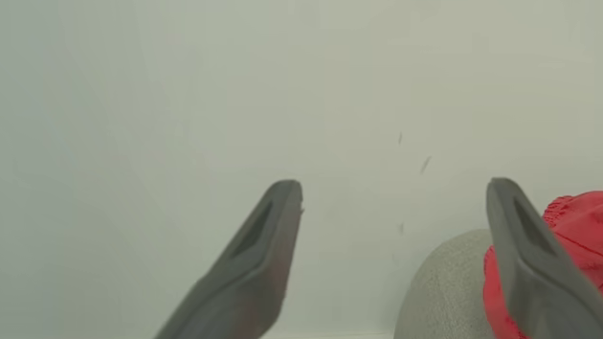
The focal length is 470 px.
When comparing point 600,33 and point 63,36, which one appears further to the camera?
point 63,36

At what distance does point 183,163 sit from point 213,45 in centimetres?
15.0

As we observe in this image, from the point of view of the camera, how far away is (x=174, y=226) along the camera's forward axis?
65.0cm

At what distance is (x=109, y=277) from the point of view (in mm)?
692

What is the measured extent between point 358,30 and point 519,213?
1.533 feet

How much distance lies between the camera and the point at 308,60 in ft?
1.797

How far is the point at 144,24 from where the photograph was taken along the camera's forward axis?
56.1 centimetres

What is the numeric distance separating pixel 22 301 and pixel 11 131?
0.813 feet

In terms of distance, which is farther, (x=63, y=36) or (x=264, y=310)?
(x=63, y=36)

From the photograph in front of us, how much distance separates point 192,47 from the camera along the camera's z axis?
56.2 centimetres

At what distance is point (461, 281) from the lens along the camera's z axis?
38.6 centimetres

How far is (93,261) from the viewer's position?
685 mm

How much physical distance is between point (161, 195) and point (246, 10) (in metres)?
0.256

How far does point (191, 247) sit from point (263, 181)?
13.9 centimetres

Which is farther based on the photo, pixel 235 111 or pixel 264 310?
pixel 235 111

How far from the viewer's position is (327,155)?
586 millimetres

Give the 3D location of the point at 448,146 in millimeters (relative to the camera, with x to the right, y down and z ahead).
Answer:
(180, -30, 559)

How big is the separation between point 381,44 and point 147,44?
0.849ft

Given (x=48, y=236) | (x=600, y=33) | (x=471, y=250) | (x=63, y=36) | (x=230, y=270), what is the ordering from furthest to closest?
(x=48, y=236) → (x=63, y=36) → (x=600, y=33) → (x=471, y=250) → (x=230, y=270)

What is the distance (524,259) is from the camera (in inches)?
3.07

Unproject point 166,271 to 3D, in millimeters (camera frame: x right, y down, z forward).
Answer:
(-178, 138, 677)

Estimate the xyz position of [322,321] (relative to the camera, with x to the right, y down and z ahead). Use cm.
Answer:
(2.9, 21.9, 67.8)

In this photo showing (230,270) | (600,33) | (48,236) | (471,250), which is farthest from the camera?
(48,236)
